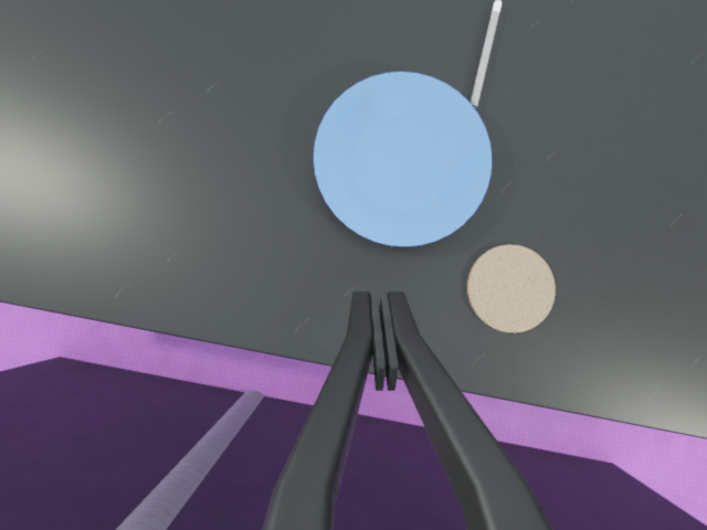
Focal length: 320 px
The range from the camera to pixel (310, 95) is 0.33 metres.
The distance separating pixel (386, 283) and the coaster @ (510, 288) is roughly 0.12 metres.
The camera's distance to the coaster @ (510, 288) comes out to 0.32 metres.
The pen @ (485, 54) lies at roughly 0.33 metres from the camera.
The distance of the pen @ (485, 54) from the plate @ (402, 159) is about 0.14 metres.
